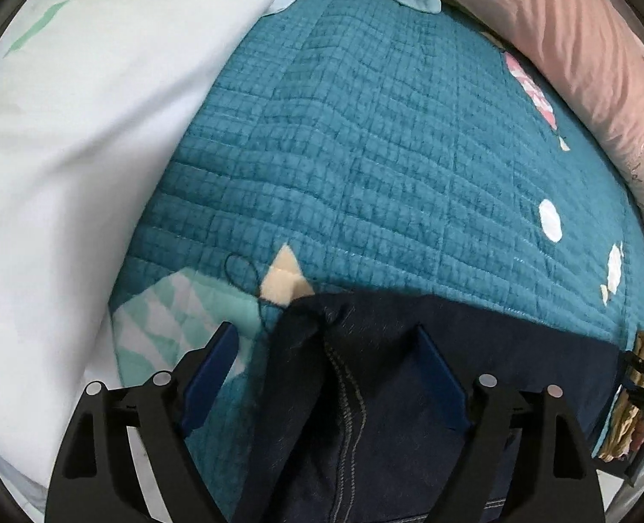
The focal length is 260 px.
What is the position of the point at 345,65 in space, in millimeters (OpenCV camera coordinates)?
(15, -132, 139)

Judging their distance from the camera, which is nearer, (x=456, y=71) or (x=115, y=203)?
(x=115, y=203)

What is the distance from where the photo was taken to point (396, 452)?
11.6 centimetres

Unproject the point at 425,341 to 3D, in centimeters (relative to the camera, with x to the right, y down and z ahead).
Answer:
(4.5, 3.5, 10.5)

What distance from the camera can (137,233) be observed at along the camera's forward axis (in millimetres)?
112

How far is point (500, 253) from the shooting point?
5.74 inches

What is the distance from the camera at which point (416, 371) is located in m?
0.12

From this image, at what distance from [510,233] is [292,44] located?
204mm

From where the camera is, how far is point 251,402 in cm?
11.4

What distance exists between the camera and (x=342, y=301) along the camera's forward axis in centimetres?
11.8

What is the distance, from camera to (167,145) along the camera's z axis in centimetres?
10.8

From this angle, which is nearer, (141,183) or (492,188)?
(141,183)

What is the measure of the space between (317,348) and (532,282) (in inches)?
6.53

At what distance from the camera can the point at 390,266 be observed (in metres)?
0.13

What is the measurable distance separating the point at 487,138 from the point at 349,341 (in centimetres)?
17.7

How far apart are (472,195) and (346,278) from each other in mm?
101

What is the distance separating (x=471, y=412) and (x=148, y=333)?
0.14 m

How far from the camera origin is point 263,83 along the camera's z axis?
13.0 cm

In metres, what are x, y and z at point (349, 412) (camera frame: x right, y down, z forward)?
(0.014, 0.075, 0.114)

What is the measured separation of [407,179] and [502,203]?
0.08m
